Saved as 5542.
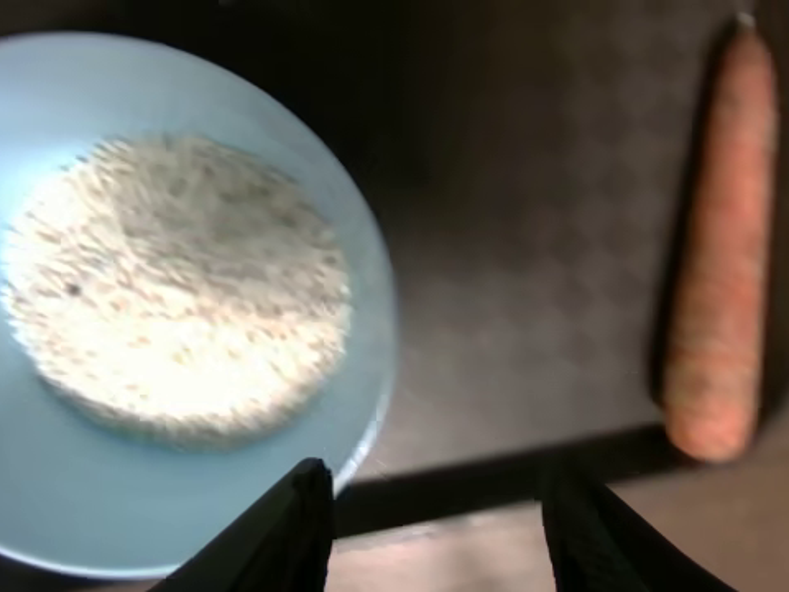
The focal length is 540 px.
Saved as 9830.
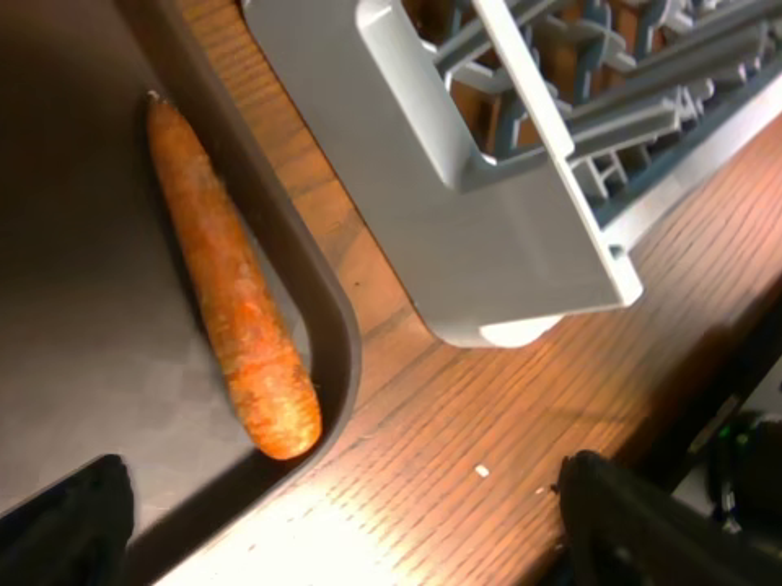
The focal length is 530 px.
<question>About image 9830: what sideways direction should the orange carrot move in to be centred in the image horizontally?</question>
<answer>right</answer>
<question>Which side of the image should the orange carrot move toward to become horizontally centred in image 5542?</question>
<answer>left</answer>
